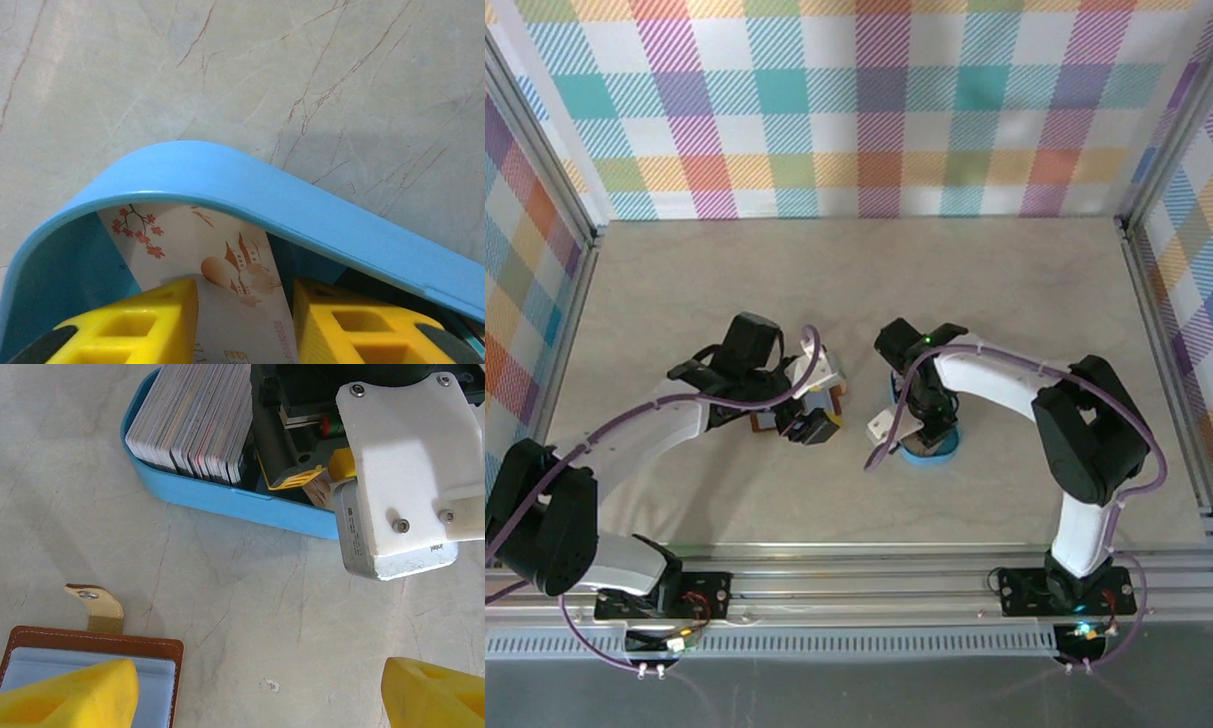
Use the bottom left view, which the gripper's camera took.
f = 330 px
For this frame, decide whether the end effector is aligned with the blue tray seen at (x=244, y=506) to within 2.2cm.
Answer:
yes
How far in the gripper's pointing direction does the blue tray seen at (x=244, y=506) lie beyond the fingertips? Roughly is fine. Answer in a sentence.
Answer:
That'd be 14cm.
